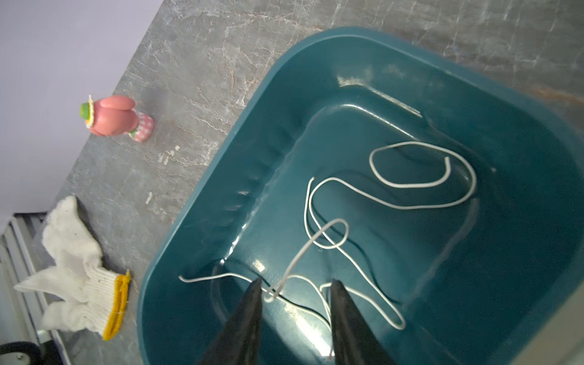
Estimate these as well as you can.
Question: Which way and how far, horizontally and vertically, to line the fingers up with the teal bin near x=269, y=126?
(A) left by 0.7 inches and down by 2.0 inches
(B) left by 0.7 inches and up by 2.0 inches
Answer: B

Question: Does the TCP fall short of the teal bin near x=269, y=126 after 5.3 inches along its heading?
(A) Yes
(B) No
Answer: B

